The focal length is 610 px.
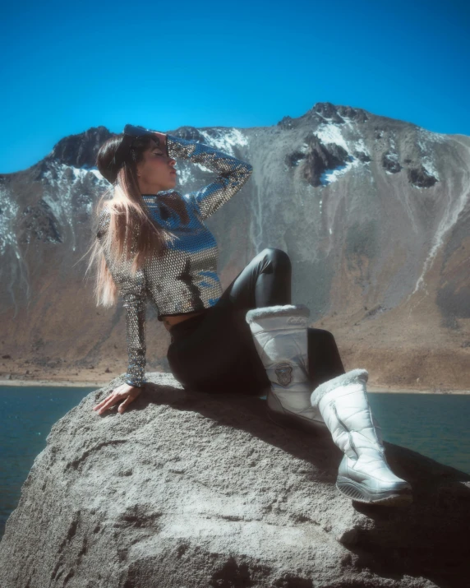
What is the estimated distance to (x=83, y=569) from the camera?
12.7 ft

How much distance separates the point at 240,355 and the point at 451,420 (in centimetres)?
3246

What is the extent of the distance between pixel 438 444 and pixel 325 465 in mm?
21992

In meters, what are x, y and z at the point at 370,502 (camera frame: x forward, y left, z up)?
(3.06, -0.68, -1.04)

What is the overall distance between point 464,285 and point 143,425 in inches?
2879

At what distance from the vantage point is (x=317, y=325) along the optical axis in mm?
71188

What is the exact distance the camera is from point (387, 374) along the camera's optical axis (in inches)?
2325

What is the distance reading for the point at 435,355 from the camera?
6022cm

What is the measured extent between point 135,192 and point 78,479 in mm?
2161

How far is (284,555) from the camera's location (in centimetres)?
324

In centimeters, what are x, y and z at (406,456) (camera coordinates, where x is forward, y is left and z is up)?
(430, -121, -114)

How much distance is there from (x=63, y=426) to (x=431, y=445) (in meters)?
21.4

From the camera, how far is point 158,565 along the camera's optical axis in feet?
11.1

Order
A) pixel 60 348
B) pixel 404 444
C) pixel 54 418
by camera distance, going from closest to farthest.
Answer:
pixel 404 444 < pixel 54 418 < pixel 60 348

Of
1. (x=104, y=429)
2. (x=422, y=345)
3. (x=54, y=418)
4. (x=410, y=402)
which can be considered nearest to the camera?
(x=104, y=429)

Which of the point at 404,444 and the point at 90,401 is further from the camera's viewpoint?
the point at 404,444

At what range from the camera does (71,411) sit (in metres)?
5.20

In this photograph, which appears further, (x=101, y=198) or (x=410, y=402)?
(x=410, y=402)

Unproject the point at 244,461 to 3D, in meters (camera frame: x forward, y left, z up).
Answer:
(4.01, -0.06, -1.10)

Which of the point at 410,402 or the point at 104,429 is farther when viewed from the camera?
the point at 410,402

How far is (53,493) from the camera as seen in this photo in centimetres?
458

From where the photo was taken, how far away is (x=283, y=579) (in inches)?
124

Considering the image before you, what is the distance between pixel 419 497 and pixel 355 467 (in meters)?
0.92
